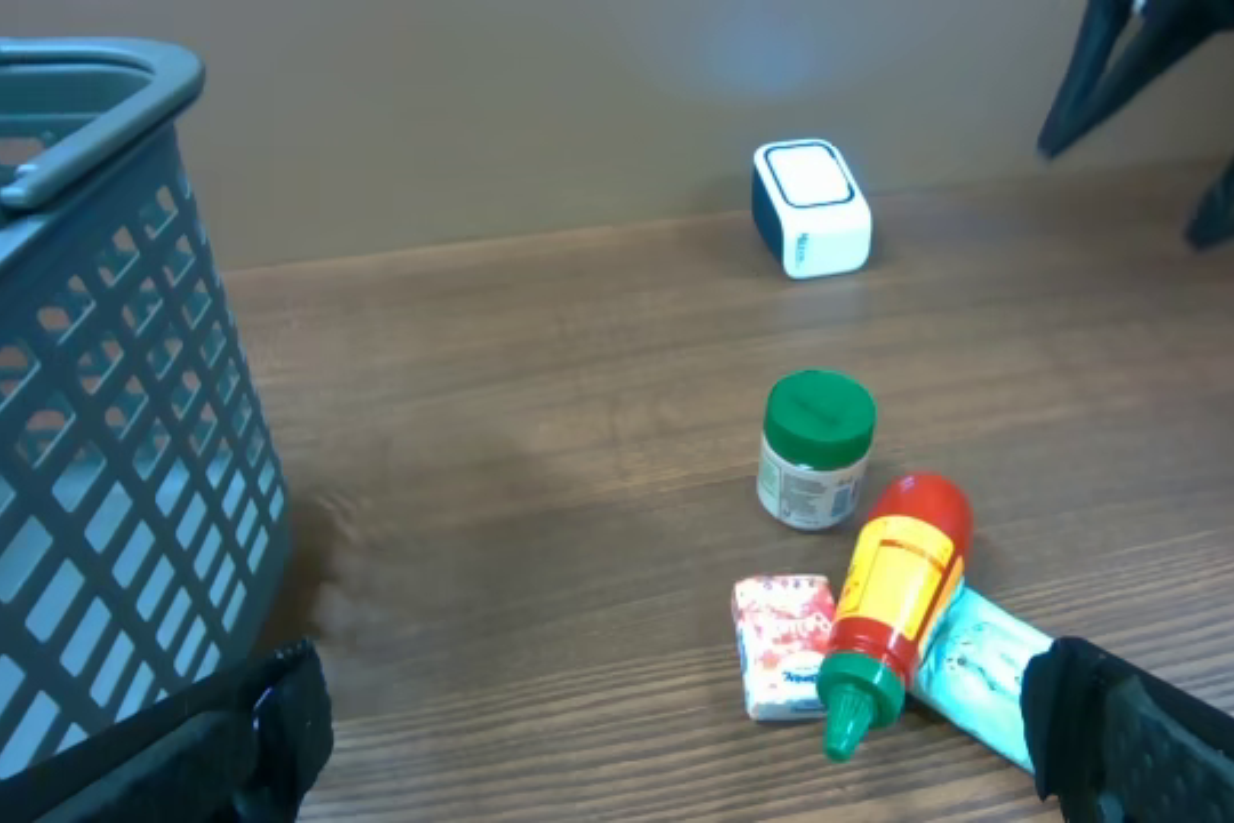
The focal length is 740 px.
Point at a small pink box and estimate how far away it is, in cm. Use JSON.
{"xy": [780, 604], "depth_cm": 41.1}
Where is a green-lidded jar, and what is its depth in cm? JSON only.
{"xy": [819, 419], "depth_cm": 43.9}
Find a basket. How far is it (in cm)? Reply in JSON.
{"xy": [119, 481], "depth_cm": 27.7}
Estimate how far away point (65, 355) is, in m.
0.247
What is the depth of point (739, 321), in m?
0.657
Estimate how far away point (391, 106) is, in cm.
66.5
